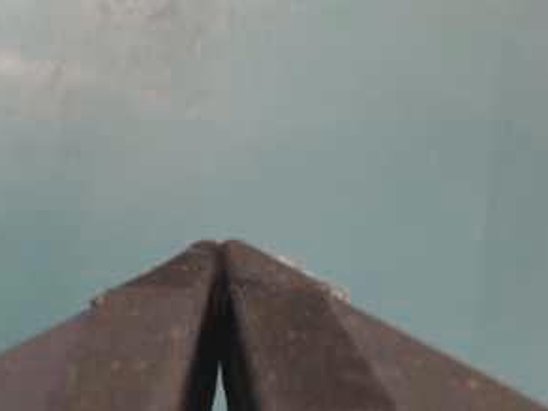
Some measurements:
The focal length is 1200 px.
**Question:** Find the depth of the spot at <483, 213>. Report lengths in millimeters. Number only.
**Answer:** 288

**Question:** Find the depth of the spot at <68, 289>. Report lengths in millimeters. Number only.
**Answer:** 263

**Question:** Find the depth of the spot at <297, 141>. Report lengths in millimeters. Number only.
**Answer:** 292

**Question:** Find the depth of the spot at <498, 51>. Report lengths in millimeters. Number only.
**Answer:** 314

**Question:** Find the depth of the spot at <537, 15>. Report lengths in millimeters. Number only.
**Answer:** 322

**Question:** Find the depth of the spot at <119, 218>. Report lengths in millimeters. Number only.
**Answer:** 274

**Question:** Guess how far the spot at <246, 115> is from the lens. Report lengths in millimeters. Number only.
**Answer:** 294

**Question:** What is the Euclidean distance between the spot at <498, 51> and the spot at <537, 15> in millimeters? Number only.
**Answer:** 18

